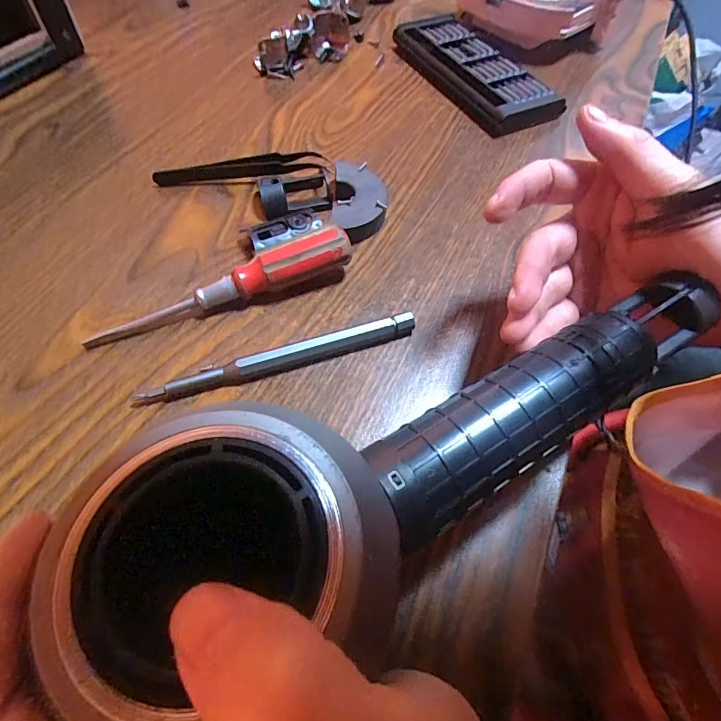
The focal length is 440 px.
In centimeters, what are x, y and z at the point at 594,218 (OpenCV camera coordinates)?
(10.5, -6.4, 20.0)

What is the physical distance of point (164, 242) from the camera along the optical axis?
26.5cm

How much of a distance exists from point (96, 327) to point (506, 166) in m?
0.282

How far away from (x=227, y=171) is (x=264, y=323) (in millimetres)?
120

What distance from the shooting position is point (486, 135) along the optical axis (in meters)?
0.332

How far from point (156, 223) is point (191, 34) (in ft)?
0.729

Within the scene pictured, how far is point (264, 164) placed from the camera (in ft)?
0.950

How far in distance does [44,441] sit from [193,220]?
0.491 ft

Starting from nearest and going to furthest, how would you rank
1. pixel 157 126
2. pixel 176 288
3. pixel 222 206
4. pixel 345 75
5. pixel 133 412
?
pixel 133 412, pixel 176 288, pixel 222 206, pixel 157 126, pixel 345 75

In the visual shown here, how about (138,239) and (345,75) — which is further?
(345,75)

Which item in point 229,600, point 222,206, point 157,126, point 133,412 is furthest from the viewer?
point 157,126

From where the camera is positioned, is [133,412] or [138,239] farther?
[138,239]

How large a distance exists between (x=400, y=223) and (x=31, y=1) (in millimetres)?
331

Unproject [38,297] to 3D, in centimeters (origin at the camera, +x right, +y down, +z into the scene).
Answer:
(-17.1, -3.3, 23.7)

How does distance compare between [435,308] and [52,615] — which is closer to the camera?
[52,615]

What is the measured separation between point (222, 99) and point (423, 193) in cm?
17.6

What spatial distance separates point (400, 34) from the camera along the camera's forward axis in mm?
386

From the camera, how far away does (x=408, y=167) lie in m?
0.312

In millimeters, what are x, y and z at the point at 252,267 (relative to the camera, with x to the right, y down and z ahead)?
(-56, -48, 229)

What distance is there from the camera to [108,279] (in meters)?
0.246

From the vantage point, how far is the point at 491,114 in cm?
33.0

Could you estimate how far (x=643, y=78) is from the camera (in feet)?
1.275

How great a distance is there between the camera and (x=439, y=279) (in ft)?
0.843
